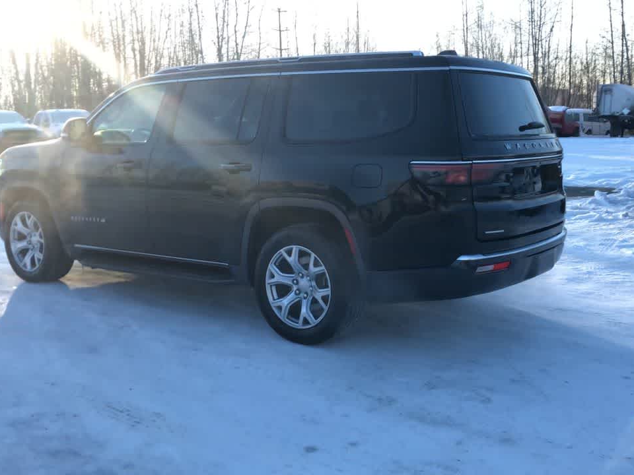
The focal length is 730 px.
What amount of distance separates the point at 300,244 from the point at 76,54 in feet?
171

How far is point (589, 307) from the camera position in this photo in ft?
18.8

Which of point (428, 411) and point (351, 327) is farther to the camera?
point (351, 327)

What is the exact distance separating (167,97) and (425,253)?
2.58 m

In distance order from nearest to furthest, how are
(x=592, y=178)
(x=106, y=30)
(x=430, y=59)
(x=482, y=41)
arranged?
(x=430, y=59), (x=592, y=178), (x=106, y=30), (x=482, y=41)

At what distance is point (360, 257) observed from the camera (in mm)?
4629

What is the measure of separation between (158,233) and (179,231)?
240 millimetres

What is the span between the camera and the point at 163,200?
5.62m

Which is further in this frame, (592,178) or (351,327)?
(592,178)

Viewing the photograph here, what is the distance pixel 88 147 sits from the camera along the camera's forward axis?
625 centimetres

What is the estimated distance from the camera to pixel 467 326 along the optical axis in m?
5.41

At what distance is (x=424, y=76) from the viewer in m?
4.52

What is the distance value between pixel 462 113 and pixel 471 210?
61 centimetres

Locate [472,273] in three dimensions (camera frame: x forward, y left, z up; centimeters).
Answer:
(442, -95, -22)

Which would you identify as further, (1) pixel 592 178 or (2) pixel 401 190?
(1) pixel 592 178

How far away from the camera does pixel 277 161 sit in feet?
16.4

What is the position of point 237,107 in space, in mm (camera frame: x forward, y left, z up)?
(5347, 581, 949)

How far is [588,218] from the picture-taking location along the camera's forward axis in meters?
9.99

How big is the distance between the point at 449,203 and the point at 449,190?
8 centimetres

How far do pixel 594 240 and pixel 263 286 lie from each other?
16.2 ft

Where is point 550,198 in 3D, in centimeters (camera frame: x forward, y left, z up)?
(509, -165, 28)

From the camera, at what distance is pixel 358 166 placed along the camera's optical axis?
4607 millimetres

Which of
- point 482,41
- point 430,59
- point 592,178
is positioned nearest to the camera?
point 430,59
